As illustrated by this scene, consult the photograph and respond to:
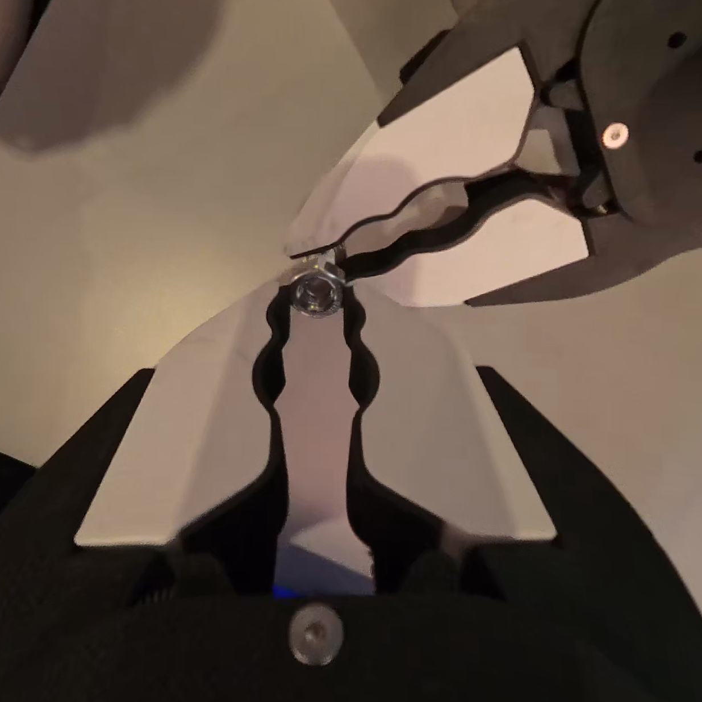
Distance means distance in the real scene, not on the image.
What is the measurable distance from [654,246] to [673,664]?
4.74 inches

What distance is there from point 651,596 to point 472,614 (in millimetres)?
25

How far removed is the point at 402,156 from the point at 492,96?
0.093ft

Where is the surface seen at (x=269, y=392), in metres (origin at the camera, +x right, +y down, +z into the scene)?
(-0.019, 0.009, 0.103)

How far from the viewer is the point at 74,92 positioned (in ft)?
0.76

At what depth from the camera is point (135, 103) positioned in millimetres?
239

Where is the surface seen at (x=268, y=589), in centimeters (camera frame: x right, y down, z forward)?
(-5.2, 14.4, 29.1)

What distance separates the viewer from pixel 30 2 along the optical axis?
0.999 ft

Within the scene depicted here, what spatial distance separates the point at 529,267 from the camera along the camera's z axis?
14.8 cm

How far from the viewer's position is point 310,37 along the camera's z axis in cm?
25.4

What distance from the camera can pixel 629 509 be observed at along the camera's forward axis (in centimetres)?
7.3

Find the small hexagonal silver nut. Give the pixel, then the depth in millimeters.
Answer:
(313, 293), 138 millimeters

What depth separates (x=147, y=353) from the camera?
261 mm

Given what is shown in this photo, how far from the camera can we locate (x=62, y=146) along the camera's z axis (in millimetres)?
235

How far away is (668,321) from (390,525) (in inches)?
13.14
